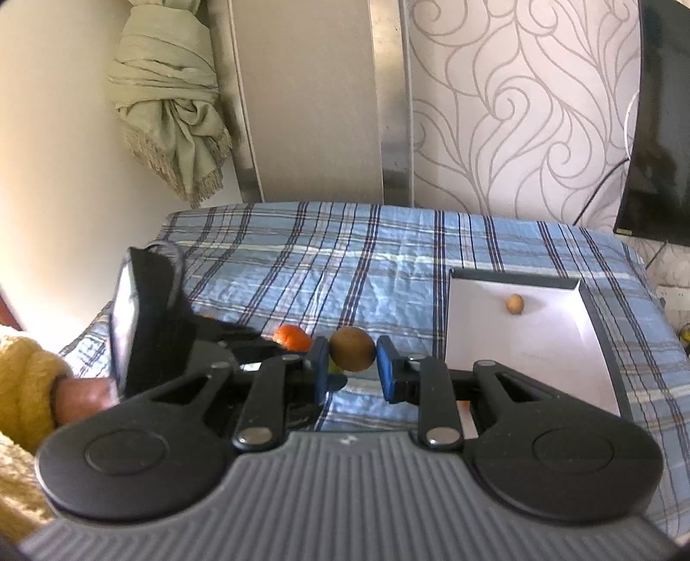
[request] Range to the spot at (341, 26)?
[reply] 462 millimetres
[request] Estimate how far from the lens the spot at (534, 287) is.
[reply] 341 millimetres
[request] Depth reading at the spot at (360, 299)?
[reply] 393 millimetres
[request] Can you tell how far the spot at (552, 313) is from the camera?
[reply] 329 millimetres
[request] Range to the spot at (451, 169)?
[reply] 620 millimetres
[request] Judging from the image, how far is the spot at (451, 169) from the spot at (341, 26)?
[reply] 361 millimetres
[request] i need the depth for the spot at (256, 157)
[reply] 663 millimetres
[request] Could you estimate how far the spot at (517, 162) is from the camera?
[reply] 568 millimetres
